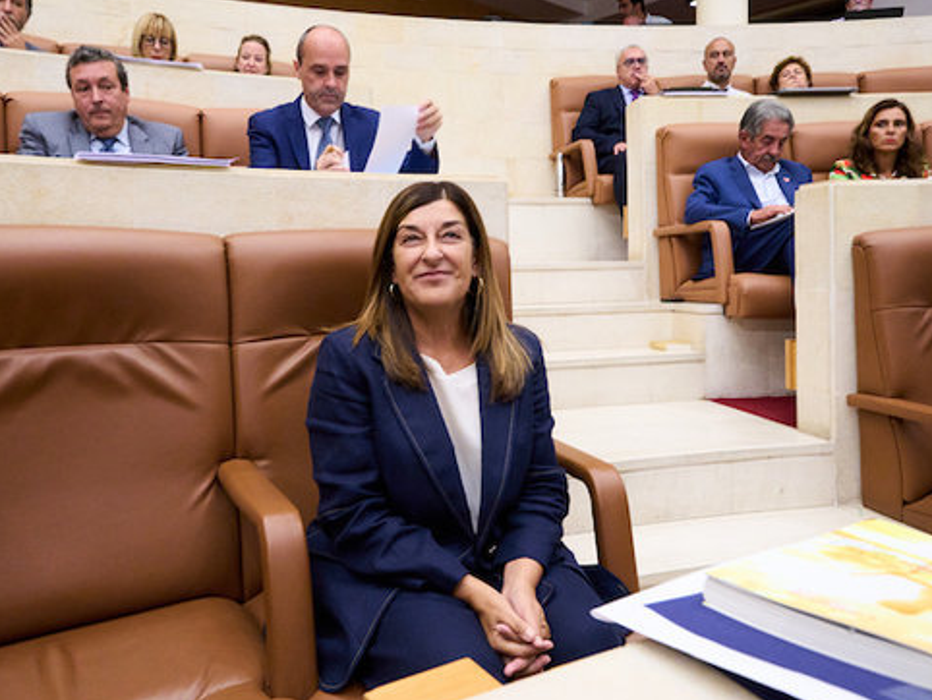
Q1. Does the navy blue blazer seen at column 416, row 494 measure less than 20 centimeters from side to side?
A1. No

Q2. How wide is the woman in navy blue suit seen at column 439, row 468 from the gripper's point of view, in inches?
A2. 17.0

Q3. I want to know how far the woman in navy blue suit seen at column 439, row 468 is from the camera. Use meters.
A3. 1.763

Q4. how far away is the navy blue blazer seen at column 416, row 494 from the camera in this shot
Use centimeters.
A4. 177.0

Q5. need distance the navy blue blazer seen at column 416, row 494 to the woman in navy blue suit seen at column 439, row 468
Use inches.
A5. 2.5

